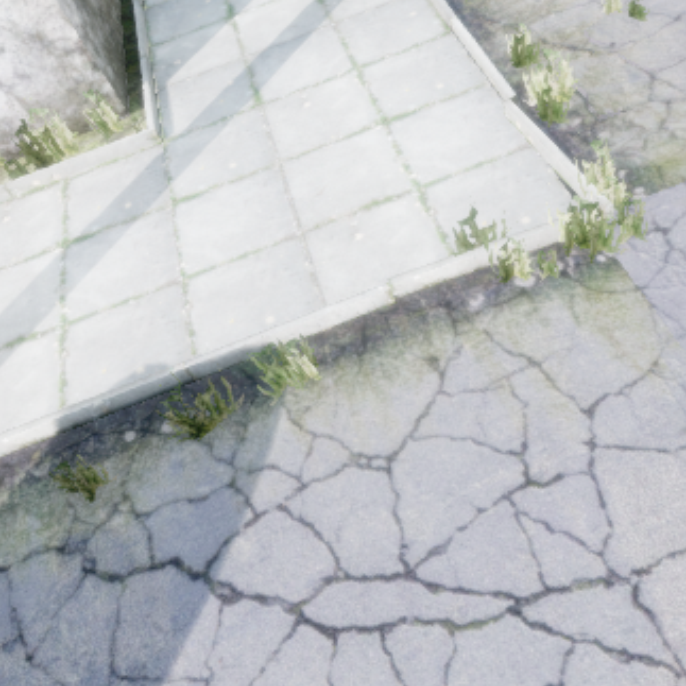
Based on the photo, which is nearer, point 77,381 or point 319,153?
point 77,381

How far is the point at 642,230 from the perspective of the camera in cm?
451

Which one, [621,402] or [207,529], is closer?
[621,402]

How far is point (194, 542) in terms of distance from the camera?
4.13m

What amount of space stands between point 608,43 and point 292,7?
3.74 m

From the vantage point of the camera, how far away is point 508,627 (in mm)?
3241

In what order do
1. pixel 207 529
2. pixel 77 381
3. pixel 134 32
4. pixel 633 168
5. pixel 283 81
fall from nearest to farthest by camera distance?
pixel 207 529 → pixel 633 168 → pixel 77 381 → pixel 283 81 → pixel 134 32

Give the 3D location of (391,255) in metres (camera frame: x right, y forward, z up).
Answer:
(0.39, 5.10, 0.63)

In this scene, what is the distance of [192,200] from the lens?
626 centimetres

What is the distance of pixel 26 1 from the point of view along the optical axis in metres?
6.58

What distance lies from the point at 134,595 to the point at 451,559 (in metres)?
1.86

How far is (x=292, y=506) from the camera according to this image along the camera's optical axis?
4.06 metres

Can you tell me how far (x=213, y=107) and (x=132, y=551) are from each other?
4.60m

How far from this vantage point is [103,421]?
16.3 feet

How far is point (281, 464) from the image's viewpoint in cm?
427

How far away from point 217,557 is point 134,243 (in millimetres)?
3125

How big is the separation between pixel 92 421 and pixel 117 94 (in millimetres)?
3868

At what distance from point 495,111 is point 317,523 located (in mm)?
3824

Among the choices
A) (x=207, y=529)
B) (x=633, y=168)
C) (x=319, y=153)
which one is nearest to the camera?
(x=207, y=529)

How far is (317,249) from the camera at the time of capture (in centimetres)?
539

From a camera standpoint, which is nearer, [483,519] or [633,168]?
[483,519]

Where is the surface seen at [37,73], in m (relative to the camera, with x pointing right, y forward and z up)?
(-2.80, 7.02, 2.50)

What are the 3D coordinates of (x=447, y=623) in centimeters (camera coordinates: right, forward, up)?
(54, 336, -144)
